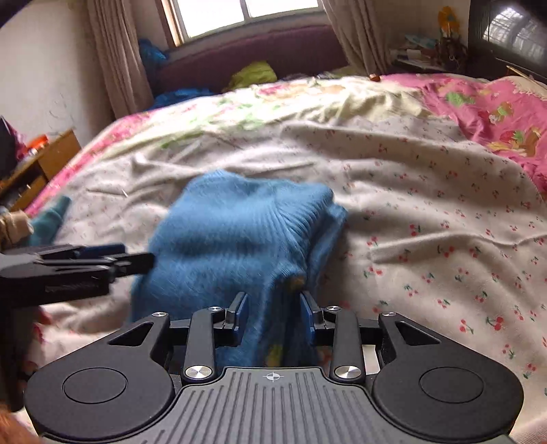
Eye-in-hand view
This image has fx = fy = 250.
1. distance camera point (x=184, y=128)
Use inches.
27.9 in.
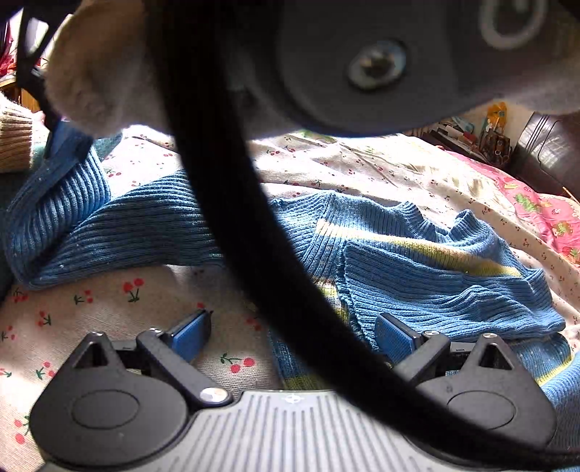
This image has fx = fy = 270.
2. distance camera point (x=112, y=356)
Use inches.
2.7 in.
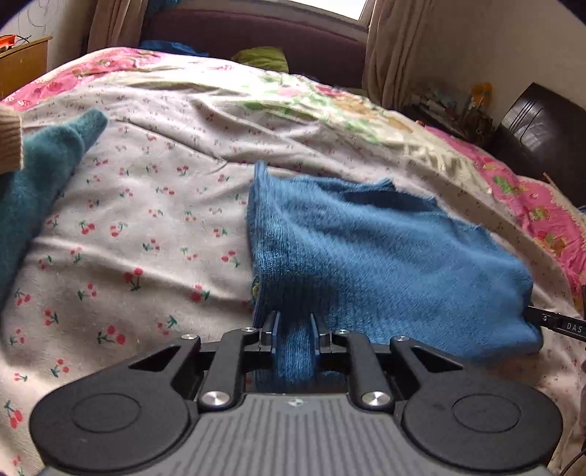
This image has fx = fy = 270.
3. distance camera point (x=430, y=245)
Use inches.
9.8 in.
